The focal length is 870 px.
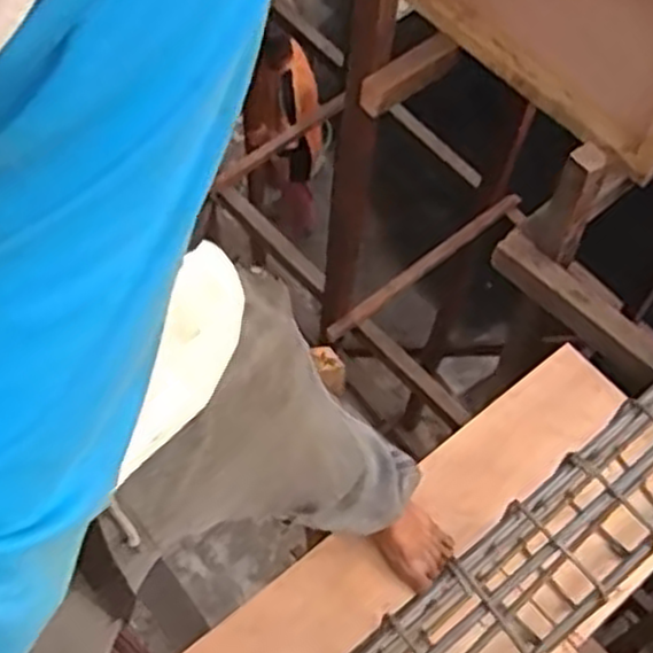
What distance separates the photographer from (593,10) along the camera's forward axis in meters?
1.522

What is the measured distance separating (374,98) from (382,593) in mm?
1095

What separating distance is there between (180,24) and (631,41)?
4.773ft

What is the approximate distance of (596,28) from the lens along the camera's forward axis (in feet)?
5.045

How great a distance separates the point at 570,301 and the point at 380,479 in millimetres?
562

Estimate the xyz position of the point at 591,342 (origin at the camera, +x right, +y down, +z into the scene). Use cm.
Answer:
(46.7, 3.4, 153.2)

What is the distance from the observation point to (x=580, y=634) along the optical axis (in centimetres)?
123.7

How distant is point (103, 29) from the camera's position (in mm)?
191

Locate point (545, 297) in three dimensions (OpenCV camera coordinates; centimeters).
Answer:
(38.9, -4.5, 155.4)

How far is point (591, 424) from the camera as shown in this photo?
54.86 inches

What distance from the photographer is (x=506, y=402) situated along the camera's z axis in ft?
4.824

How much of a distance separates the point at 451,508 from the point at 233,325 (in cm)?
84.6

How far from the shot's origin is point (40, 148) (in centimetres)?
20.7

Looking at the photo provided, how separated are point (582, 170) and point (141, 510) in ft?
3.267

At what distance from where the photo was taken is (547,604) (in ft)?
4.111

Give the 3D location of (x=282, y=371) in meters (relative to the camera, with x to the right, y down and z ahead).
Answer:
(-0.036, 0.040, 0.721)

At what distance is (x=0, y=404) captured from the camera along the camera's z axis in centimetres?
24.6
